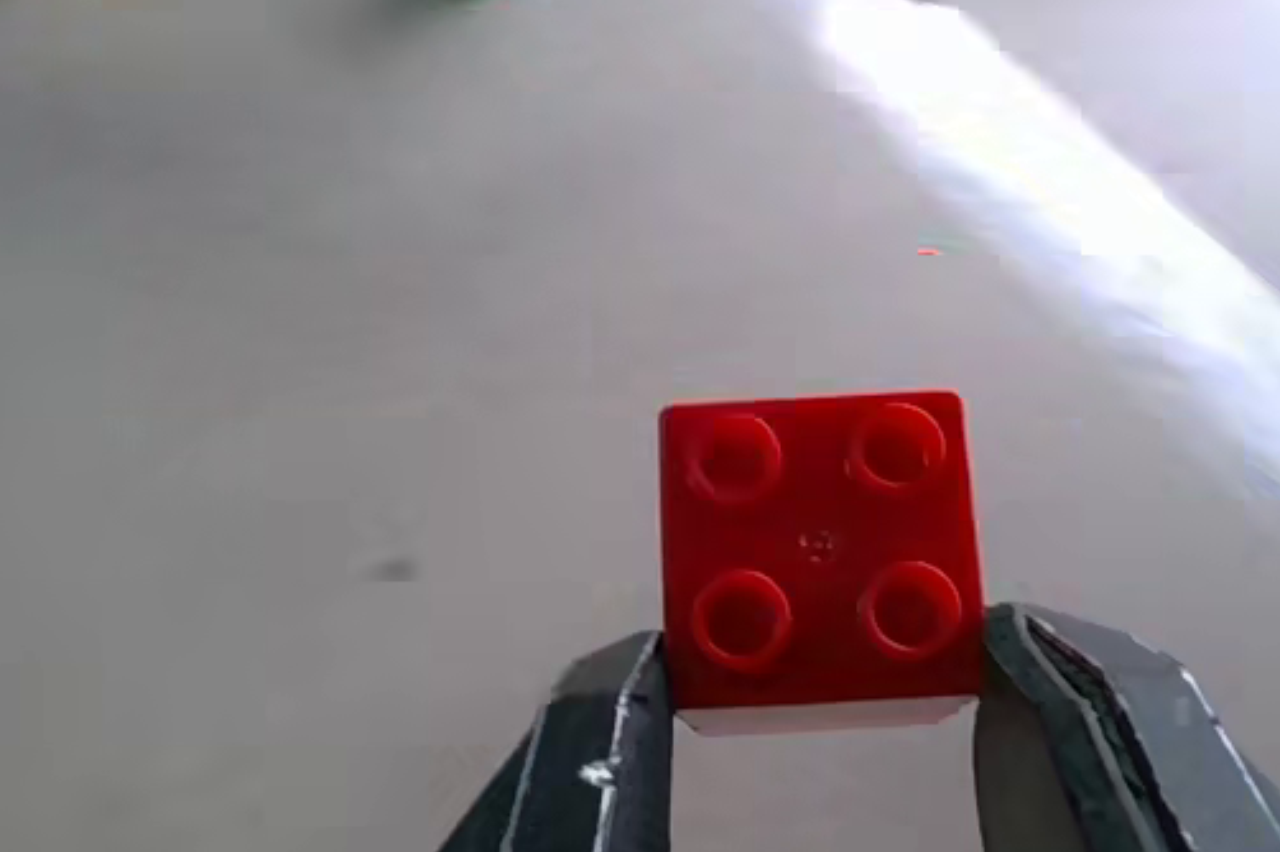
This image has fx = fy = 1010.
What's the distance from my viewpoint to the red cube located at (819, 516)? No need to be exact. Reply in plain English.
Seen from the camera, the red cube located at (819, 516) lies at a depth of 0.10 m.
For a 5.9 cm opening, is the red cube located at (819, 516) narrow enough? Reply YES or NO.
YES
